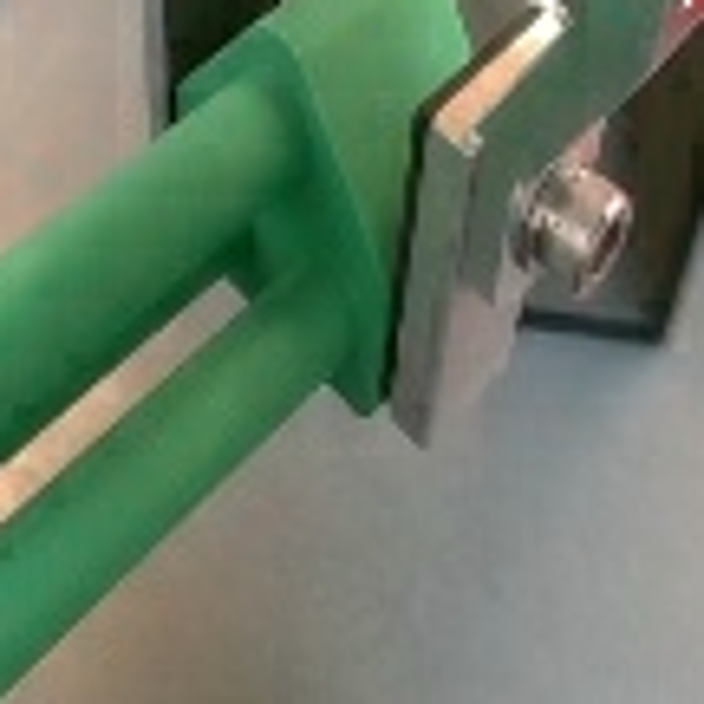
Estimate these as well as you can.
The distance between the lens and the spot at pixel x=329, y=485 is 25.6 cm.
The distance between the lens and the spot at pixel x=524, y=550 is 25.0 cm.
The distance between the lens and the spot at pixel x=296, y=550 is 24.5 cm.
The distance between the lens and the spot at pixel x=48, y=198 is 30.4 cm.
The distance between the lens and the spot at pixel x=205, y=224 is 12.0 cm.
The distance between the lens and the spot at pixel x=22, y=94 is 32.9 cm.
